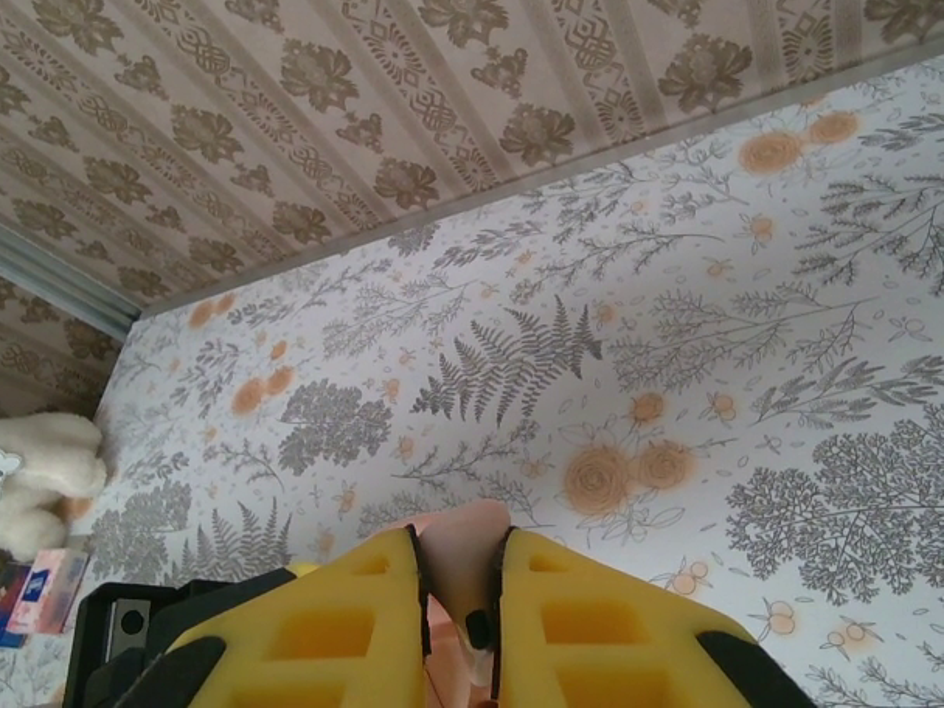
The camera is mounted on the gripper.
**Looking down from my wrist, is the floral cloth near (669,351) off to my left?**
No

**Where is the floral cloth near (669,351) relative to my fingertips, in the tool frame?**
Right: 14.4 cm / down: 10.6 cm / forward: 28.4 cm

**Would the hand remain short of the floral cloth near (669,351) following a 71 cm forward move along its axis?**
No

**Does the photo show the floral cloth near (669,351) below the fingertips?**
No

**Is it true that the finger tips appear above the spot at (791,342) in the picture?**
No

